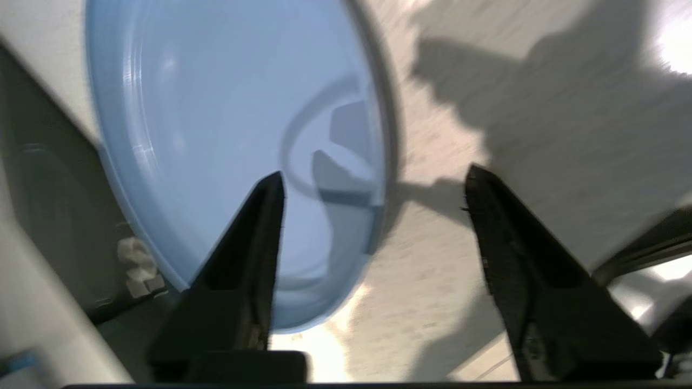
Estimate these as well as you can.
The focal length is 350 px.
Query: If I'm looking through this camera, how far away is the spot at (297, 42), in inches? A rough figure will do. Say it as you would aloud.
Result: Six inches.
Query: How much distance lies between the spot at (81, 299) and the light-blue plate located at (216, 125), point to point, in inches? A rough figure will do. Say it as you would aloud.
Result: Sixteen inches.
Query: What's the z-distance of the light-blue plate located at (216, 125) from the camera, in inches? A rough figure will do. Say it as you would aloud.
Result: Seven inches.
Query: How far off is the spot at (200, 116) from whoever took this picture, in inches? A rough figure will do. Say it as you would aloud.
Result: Seven inches.
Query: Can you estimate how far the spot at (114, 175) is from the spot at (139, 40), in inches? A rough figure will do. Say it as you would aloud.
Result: Three inches.
